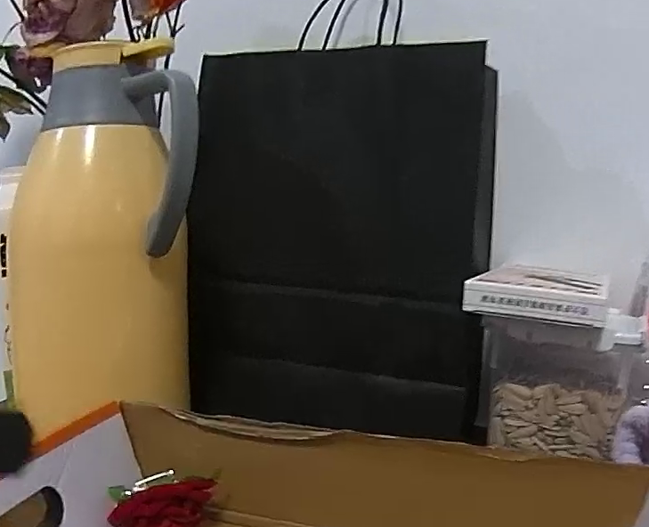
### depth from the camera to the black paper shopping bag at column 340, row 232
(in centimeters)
~53.0 cm

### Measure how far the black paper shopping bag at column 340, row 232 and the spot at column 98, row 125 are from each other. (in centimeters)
~20.7 cm

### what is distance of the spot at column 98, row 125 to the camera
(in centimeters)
~44.6 cm

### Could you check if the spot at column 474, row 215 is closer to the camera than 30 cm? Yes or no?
no

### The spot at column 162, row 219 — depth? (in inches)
~16.9 in

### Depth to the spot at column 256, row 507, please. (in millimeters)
~380 mm

